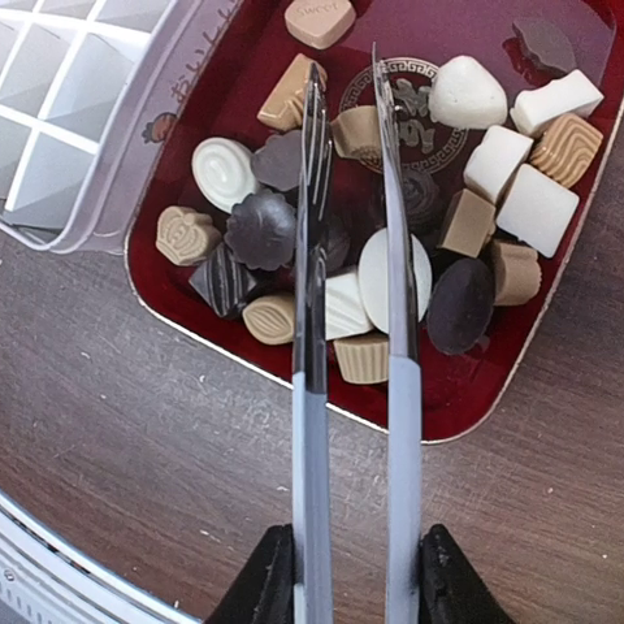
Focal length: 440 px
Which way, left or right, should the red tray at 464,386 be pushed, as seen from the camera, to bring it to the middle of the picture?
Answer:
left
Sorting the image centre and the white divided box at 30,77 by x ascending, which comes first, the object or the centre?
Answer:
the object
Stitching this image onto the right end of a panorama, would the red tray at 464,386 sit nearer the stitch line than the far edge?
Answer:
no
